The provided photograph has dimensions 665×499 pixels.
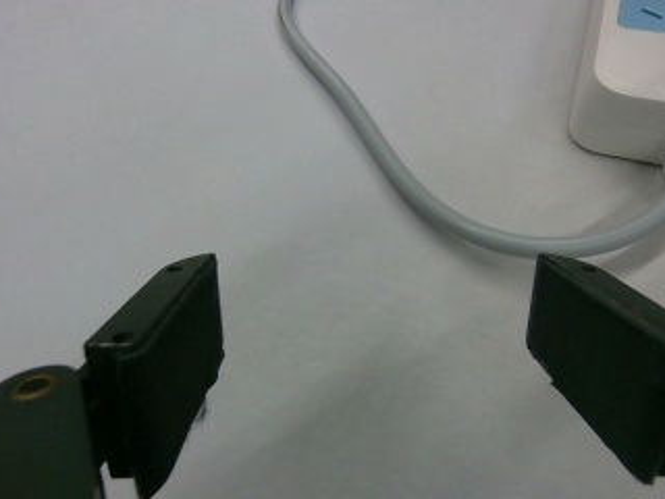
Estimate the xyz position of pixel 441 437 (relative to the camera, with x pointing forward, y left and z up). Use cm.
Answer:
(12.7, -3.1, -5.4)

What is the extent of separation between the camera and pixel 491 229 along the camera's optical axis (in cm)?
15.0

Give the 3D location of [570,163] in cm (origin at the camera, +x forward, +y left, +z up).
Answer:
(17.0, -9.1, 3.3)

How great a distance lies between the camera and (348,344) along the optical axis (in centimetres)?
14.5

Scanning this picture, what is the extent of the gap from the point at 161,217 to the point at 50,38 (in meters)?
0.163

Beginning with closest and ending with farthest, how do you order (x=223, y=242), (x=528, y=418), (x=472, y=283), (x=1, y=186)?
(x=528, y=418) < (x=472, y=283) < (x=223, y=242) < (x=1, y=186)

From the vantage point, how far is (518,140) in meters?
0.179

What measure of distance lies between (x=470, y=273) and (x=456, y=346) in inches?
1.04

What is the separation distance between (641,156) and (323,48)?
148 mm

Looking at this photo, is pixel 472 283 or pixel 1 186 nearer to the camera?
pixel 472 283

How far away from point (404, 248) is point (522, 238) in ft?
0.129

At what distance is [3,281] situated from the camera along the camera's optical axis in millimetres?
175

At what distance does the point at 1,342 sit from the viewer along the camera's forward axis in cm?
16.2

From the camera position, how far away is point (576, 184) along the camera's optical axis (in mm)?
165

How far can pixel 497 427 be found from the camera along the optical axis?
0.127 m

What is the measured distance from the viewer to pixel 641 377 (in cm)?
6.8

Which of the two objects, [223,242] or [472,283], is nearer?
[472,283]

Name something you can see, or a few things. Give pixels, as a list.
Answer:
- cable (479,233)
